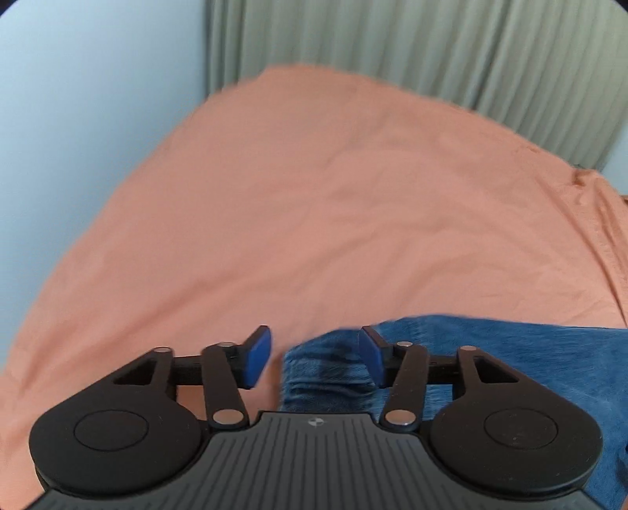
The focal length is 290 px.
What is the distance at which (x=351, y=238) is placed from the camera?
0.27 metres

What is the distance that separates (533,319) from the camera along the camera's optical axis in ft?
0.89

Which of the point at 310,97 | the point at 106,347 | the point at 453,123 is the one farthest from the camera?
the point at 453,123

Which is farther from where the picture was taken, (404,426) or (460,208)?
(460,208)

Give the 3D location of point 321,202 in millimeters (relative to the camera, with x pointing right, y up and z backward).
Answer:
(4, 66, -292)

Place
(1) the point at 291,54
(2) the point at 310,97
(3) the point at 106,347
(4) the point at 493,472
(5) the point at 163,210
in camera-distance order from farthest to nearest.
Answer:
1. (1) the point at 291,54
2. (2) the point at 310,97
3. (5) the point at 163,210
4. (3) the point at 106,347
5. (4) the point at 493,472

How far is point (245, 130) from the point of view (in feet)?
1.16

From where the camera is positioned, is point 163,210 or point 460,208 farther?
point 460,208

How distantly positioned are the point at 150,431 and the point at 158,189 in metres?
0.28

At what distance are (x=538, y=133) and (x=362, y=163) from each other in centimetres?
148.7

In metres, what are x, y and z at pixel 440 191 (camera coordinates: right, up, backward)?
(0.171, 0.106, -0.376)

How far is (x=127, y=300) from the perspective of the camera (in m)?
0.19

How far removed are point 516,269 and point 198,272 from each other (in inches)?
14.39

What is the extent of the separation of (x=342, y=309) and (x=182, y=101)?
3.782 ft

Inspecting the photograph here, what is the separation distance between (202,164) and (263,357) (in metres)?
0.26

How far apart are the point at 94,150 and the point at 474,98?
1.53 metres

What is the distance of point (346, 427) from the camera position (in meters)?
0.06

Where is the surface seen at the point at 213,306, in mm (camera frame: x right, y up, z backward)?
(-75, -28, -203)

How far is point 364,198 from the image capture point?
31.6cm

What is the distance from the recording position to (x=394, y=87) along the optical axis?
710 mm

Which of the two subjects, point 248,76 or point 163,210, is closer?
point 163,210

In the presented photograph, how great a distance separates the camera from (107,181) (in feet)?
2.37

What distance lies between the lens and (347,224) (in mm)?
282
